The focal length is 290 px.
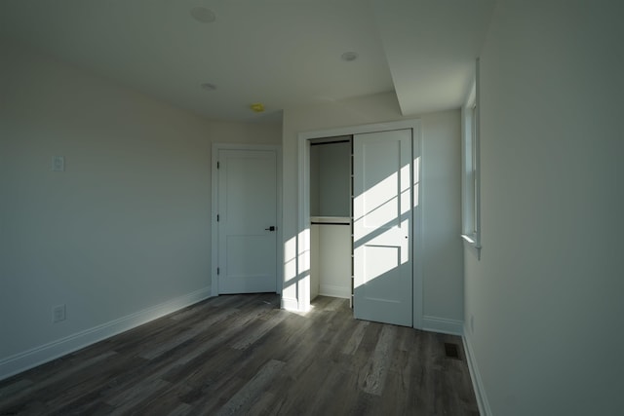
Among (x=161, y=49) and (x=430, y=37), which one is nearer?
(x=430, y=37)

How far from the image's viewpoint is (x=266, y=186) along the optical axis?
416 centimetres

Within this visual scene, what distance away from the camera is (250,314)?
3352mm

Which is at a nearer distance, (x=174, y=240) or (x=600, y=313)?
(x=600, y=313)

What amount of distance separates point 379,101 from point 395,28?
1.50m

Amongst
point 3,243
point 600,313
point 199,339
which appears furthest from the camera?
point 199,339

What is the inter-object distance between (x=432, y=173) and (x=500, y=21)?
165 centimetres

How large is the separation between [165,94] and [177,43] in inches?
45.0

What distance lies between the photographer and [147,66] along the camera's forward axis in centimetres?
254

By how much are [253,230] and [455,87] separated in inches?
118

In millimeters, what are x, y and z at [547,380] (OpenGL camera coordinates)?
(658, -482, -801)

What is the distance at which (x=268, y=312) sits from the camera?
3.41 m

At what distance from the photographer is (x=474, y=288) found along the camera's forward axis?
81.5 inches

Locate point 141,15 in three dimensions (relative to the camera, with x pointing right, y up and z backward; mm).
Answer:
(-1113, 1262, -1876)

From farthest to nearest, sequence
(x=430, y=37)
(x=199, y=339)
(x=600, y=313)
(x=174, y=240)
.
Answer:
(x=174, y=240), (x=199, y=339), (x=430, y=37), (x=600, y=313)

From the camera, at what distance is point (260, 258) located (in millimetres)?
4145

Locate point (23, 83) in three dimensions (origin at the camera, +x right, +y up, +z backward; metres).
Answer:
(-2.22, 0.96, -2.21)

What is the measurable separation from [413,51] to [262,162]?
2727mm

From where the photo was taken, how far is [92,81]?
2656mm

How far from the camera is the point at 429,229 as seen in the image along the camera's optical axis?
2.86 metres

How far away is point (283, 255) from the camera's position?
355 cm

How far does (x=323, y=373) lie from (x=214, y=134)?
3332 millimetres

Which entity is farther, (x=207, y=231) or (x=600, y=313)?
(x=207, y=231)
